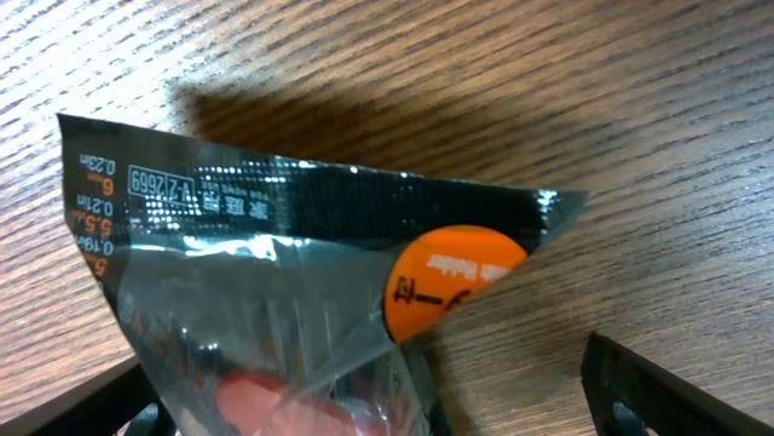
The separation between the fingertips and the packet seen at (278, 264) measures 4.8 cm.
